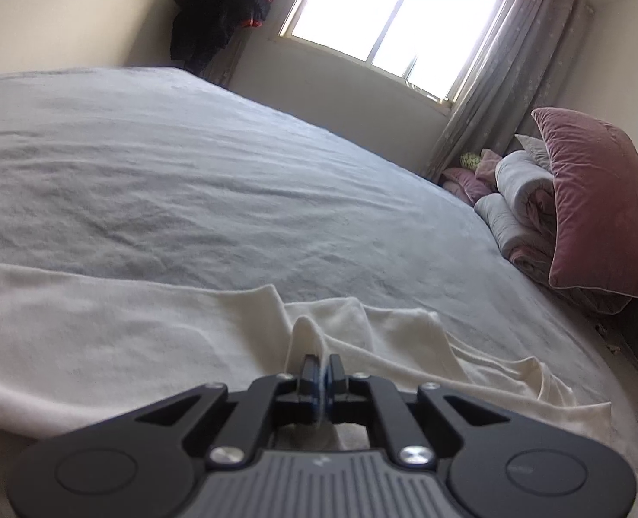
Input: How far apart are the spot at pixel (339, 144) and the spot at pixel (263, 501) in real space, point to point (inches)?
Output: 42.9 inches
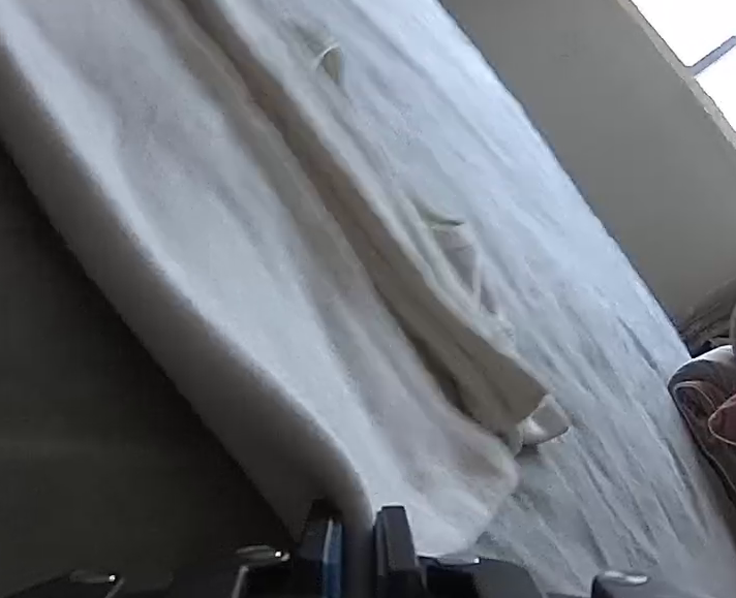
Input: How far apart are the spot at pixel (83, 524) and the spot at pixel (642, 210) in real space, point to point (inches)?
Output: 100.8 inches
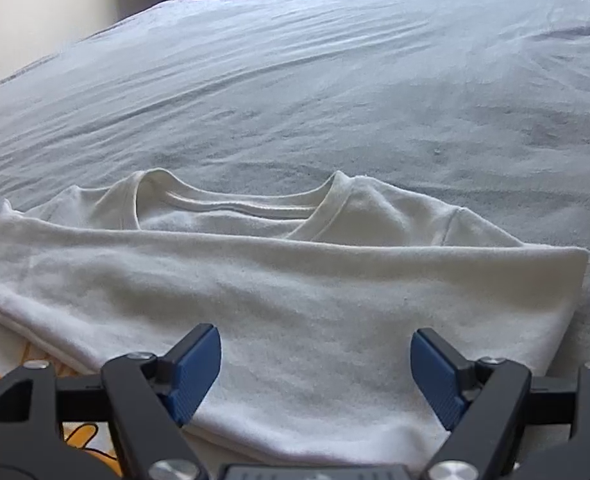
Input: How far apart are the spot at pixel (266, 405) and the spot at pixel (474, 355) in real space, point to point (inches)?
Output: 2.9 inches
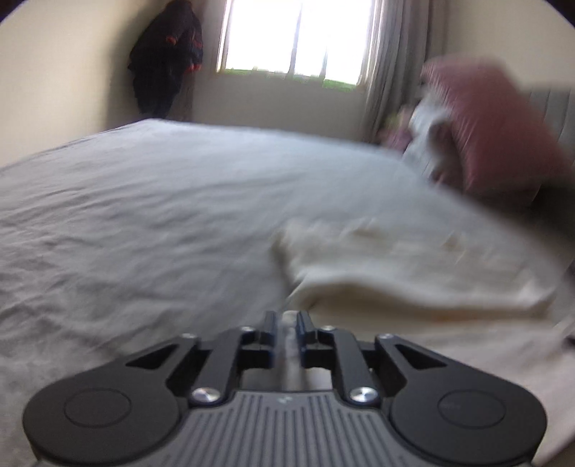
Input: How far apart are the spot at pixel (290, 141) and the spot at pixel (256, 104) in real space, point to point (inches)?
Output: 58.2 inches
